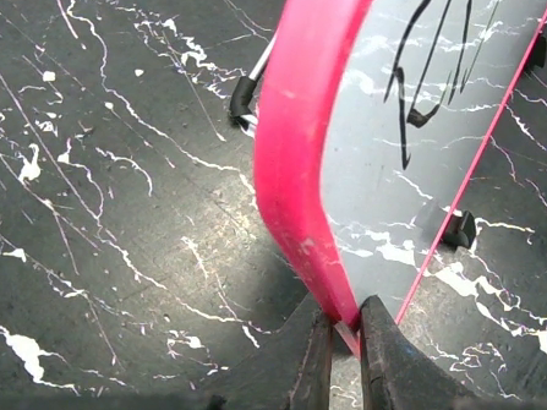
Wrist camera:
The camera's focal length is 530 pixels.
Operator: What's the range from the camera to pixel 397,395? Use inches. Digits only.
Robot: 2.9
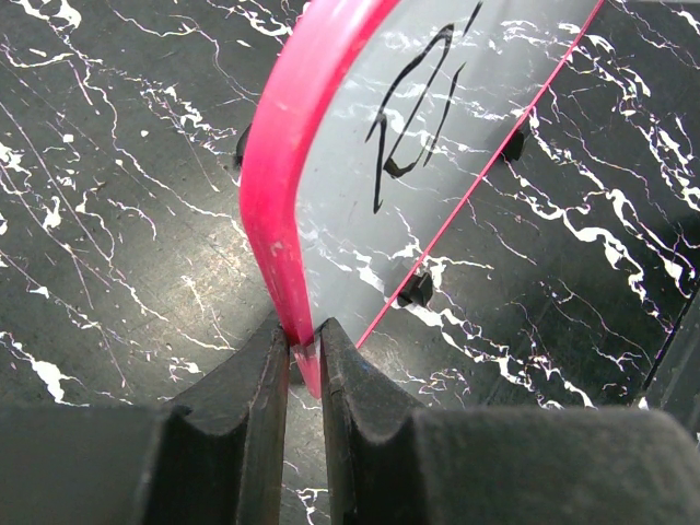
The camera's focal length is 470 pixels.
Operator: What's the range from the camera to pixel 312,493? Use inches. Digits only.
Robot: 11.9
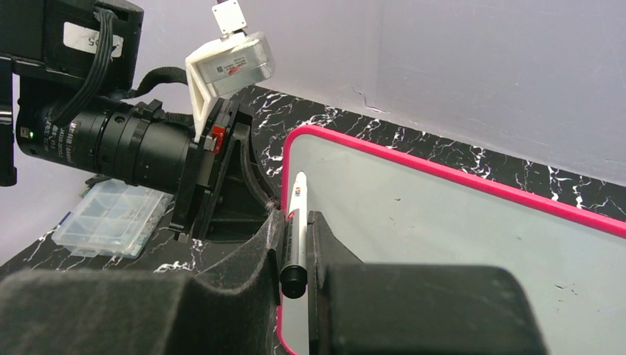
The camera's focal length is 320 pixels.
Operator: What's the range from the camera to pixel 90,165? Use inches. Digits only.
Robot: 8.5
